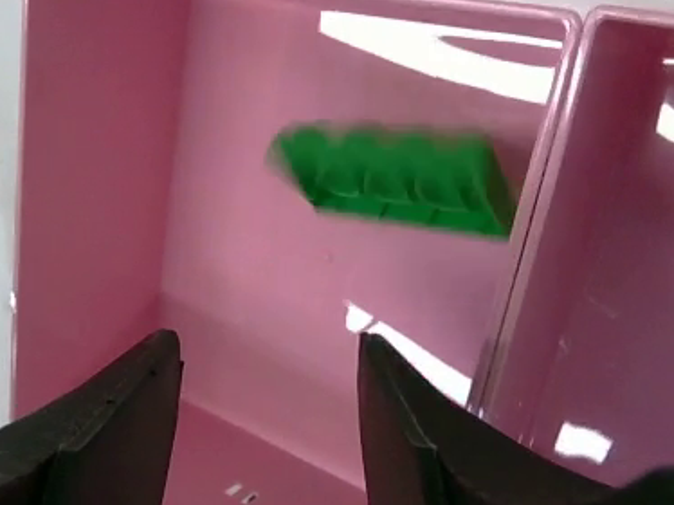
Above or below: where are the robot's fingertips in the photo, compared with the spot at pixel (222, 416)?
above
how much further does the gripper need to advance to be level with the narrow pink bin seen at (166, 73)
13.2 cm
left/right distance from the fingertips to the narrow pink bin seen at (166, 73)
4.1 cm left
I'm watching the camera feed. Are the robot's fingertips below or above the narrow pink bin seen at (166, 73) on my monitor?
below
